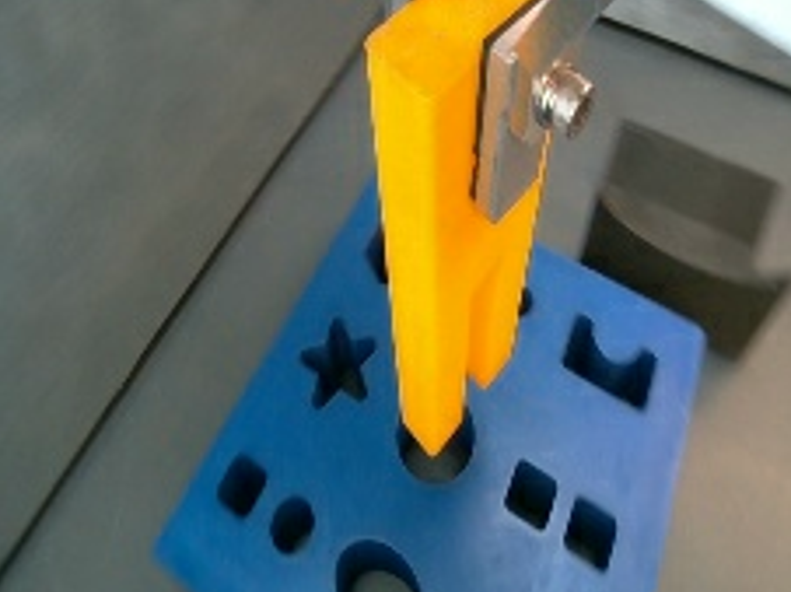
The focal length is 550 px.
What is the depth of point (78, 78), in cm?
34.6
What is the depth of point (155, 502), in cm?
33.4
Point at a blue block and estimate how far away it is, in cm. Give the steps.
Pixel: (540, 555)
Edge pixels: (249, 384), (653, 586)
Size in the image = √((653 − 249)² + (586 − 384)²) = 452 px
Actual size ≈ 22.7 cm
Depth = focal length × actual size / size in the image = 550 × 22.7 / 452 = 27.6 cm
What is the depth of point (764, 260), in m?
0.405
